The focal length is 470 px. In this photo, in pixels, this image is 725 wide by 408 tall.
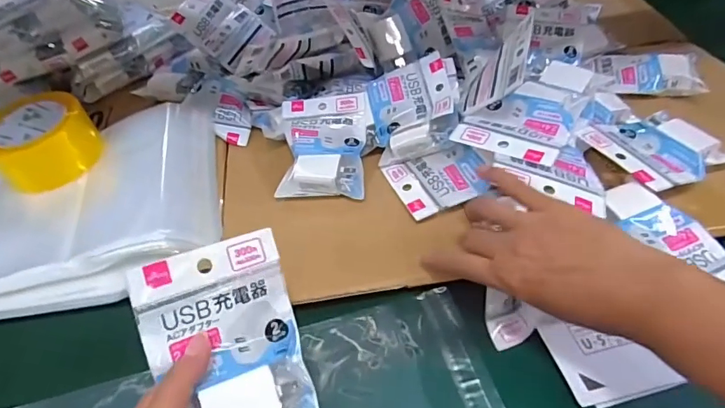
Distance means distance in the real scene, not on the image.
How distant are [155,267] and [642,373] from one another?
0.36 metres

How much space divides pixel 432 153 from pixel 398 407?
0.828 ft

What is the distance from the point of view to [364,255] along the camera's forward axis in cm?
43.4

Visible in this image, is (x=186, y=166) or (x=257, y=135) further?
(x=257, y=135)

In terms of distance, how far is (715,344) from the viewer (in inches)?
10.13

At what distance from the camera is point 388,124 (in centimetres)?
51.7

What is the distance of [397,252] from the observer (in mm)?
434

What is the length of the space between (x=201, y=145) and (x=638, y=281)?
44.0 cm

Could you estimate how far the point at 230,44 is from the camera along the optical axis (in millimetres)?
620

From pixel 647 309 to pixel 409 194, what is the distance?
9.38 inches

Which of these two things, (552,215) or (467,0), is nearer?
(552,215)

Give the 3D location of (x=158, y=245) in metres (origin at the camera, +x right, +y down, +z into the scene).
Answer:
(-0.186, 0.038, 0.416)

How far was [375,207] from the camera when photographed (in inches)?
18.63

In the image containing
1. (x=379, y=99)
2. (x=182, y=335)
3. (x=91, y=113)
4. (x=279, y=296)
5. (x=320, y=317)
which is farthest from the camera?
(x=91, y=113)

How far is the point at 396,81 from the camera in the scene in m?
0.53

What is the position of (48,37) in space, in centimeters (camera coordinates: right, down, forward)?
(-38.3, -20.3, 53.9)

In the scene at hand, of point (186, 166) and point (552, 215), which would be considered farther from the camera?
point (186, 166)

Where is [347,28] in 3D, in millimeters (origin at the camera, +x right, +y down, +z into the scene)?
(-18, -204, 539)

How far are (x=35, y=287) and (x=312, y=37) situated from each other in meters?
0.39

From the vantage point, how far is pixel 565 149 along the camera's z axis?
458 millimetres

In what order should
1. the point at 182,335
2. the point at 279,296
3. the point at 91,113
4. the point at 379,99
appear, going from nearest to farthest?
the point at 182,335, the point at 279,296, the point at 379,99, the point at 91,113

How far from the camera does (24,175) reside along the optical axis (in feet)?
1.52

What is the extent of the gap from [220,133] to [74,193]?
172mm
